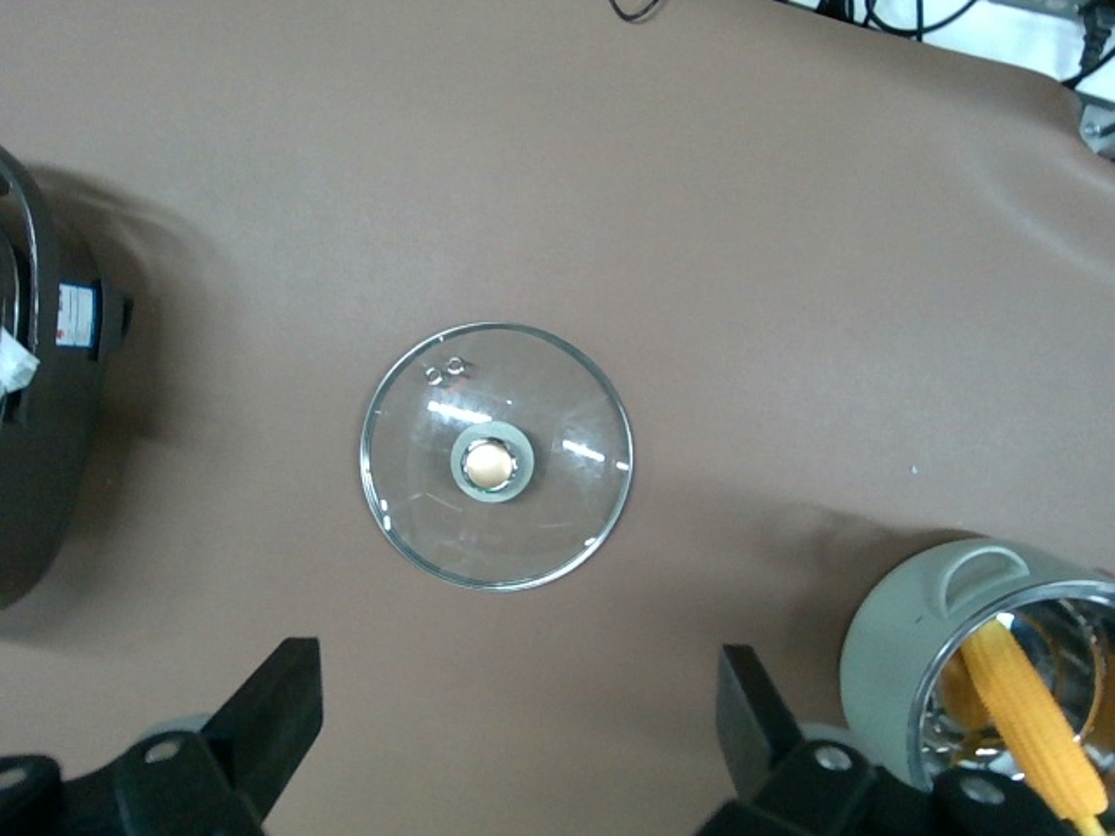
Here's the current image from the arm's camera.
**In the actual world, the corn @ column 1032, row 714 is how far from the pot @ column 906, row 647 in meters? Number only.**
0.116

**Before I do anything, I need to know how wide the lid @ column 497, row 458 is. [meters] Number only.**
0.242

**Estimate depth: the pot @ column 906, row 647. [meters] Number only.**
0.522

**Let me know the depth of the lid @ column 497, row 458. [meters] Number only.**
0.551

